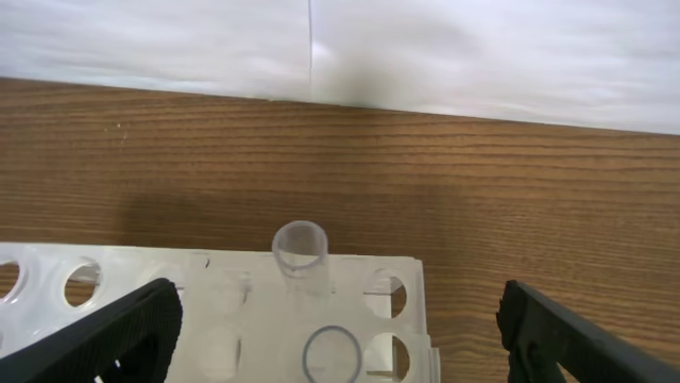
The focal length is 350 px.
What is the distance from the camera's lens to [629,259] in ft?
0.813

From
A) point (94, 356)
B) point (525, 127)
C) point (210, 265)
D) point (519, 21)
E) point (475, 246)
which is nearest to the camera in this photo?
point (94, 356)

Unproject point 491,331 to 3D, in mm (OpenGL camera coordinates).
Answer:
(99, -88, -223)

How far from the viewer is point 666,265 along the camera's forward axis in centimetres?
24.7

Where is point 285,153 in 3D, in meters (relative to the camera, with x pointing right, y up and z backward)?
(-0.041, 0.032, -0.268)

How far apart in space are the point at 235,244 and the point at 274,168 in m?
0.063

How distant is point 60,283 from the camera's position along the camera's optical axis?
0.136m

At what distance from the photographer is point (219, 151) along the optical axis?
266 millimetres

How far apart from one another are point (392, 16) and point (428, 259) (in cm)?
16.0

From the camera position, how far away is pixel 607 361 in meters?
0.061

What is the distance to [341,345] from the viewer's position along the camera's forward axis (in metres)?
0.134

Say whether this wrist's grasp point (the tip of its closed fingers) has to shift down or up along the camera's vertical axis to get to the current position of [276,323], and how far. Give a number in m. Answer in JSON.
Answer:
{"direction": "down", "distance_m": 0.020}

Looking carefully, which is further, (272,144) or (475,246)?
(272,144)

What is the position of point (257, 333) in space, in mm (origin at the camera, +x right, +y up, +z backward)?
(-31, -53, -134)

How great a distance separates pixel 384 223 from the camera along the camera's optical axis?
249mm

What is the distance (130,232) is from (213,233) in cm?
5.7

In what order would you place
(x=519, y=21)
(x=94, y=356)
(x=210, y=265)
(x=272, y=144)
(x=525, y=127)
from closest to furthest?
(x=94, y=356) < (x=210, y=265) < (x=519, y=21) < (x=272, y=144) < (x=525, y=127)

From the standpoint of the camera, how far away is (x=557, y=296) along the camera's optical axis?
0.768ft

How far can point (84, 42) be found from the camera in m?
0.250

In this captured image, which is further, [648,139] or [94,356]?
[648,139]

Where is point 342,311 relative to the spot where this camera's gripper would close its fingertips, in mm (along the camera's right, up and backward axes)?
(1, -15, -38)

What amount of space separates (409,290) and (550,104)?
222mm

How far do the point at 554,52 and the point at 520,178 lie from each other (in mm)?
91

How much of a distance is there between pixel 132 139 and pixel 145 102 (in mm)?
36

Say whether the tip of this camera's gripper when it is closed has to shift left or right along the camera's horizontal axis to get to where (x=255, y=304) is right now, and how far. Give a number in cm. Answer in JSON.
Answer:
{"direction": "left", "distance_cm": 3.3}

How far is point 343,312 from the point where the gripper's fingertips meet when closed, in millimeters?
41

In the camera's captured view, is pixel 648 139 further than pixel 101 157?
Yes
